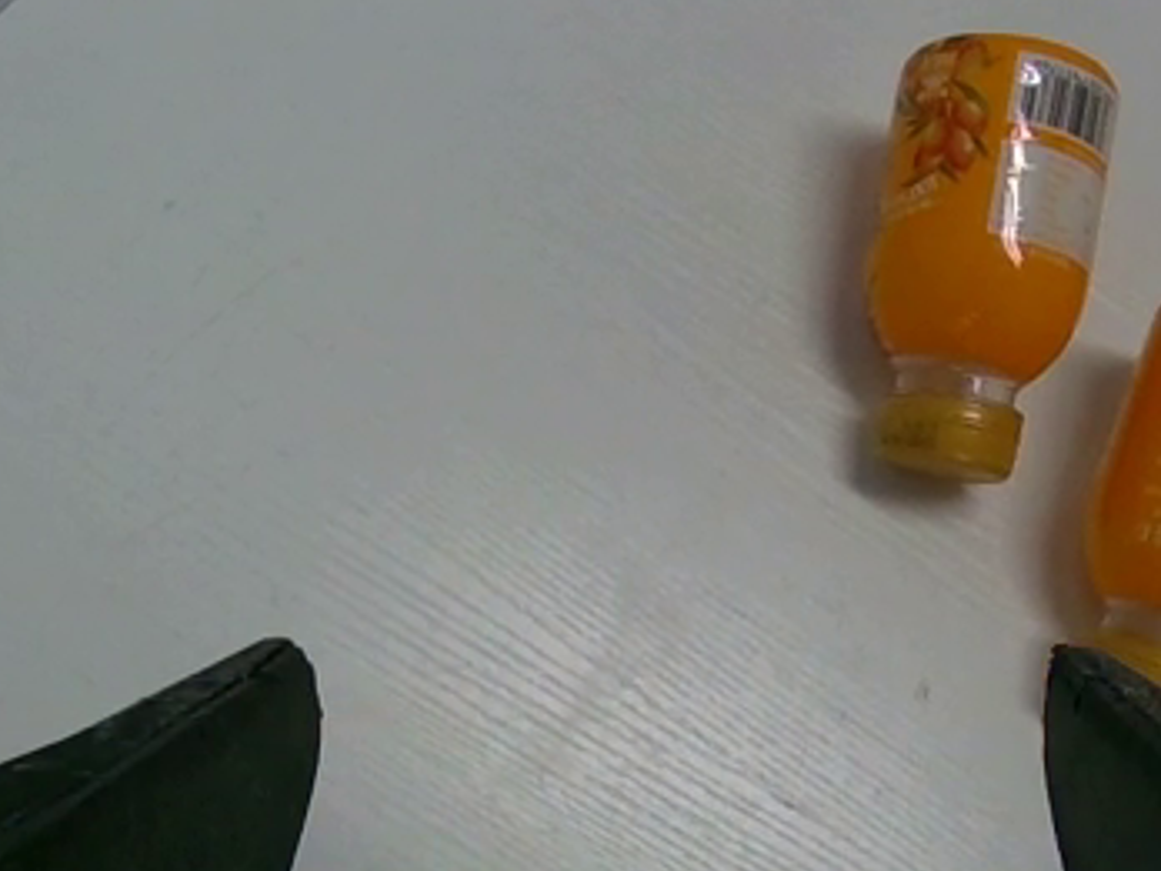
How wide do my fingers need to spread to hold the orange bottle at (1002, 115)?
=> Around 0.056 m, I'd say.
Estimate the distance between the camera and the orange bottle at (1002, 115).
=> The orange bottle at (1002, 115) sits about 0.349 m away.
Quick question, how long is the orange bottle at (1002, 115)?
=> About 0.118 m, I think.
